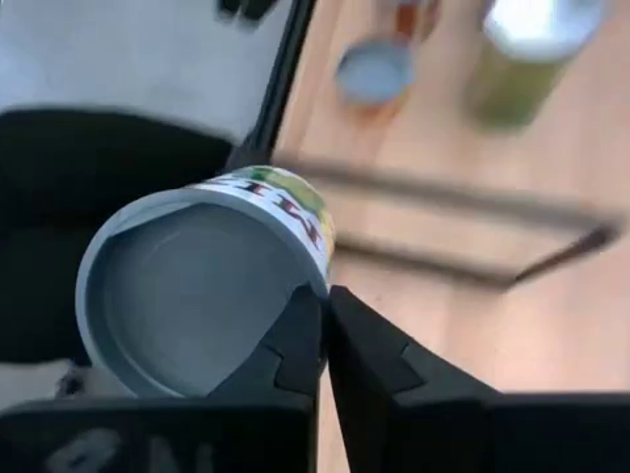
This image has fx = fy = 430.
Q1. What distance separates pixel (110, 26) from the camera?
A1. The camera is 154.1 centimeters from pixel (110, 26).

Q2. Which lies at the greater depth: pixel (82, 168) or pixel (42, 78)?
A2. pixel (42, 78)

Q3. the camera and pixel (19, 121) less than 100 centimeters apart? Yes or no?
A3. yes

